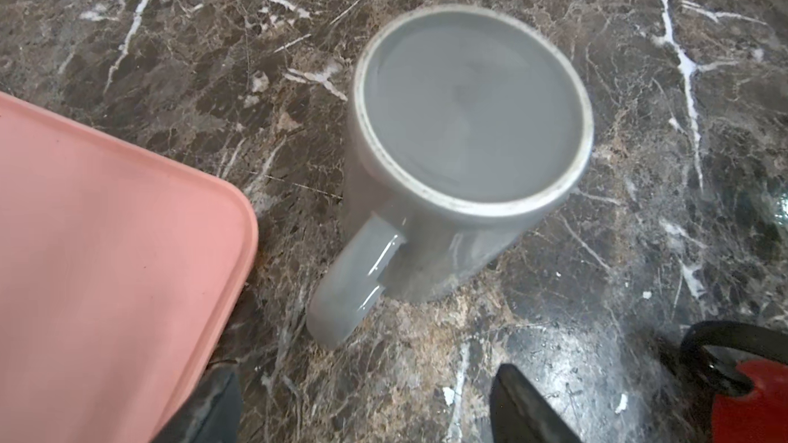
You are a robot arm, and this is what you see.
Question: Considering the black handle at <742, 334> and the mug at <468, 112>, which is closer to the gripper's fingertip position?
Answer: mug

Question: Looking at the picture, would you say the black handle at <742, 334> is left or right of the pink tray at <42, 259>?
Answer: right

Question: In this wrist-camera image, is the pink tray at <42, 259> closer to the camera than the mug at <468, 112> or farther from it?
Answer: farther

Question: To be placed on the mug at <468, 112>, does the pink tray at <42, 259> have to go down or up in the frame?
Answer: up

